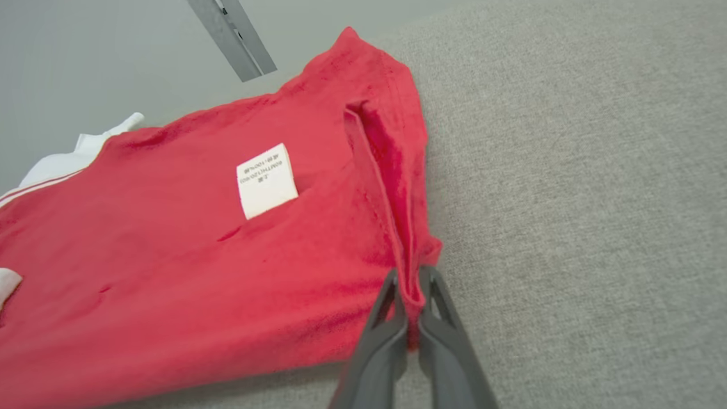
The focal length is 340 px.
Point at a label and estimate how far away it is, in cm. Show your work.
Pixel: (266, 181)
Edges: (239, 192), (291, 169)
Size in pixels = sqrt((291 - 239)**2 + (192 - 169)**2) = 57 px
Physical size ~ 2.5 cm
Distance = focal length * physical size / size in pixels = 340 * 2.5 / 57 = 14.9 cm
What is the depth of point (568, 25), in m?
0.229
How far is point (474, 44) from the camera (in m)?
0.247
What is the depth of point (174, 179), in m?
0.226
